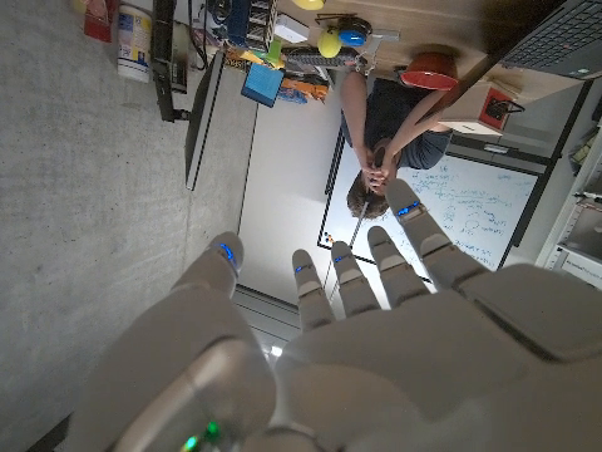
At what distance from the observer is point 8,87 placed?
0.776 meters

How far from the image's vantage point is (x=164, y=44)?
1.979ft

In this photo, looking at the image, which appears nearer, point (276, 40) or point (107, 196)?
point (276, 40)

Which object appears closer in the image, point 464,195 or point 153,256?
point 153,256

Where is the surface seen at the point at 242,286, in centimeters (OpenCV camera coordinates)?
(-57.2, 54.9, 266.2)

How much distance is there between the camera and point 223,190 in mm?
2104

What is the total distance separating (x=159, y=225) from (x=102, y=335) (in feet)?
1.858

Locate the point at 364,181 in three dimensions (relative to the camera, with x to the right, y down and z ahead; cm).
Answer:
(26.1, -16.7, 117.4)

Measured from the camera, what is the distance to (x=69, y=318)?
110.1cm

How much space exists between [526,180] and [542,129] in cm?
33.0

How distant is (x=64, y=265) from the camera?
3.394 feet

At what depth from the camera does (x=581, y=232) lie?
173.8 centimetres

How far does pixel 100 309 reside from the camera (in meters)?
1.250

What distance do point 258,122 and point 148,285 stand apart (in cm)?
144.1

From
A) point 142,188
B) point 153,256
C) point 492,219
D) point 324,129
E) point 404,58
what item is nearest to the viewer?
point 404,58

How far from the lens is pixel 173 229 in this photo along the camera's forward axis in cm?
162.4

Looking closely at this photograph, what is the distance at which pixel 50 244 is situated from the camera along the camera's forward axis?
0.969 metres

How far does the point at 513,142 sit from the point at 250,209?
1.942 metres

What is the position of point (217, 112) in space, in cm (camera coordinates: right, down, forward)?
(-53.0, -65.4, 177.1)

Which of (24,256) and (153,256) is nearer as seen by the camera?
(24,256)

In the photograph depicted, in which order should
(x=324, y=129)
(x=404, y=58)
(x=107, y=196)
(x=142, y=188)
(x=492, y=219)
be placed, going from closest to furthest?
(x=404, y=58)
(x=107, y=196)
(x=142, y=188)
(x=492, y=219)
(x=324, y=129)

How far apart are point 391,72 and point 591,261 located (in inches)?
60.62

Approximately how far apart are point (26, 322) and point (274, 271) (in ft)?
5.717
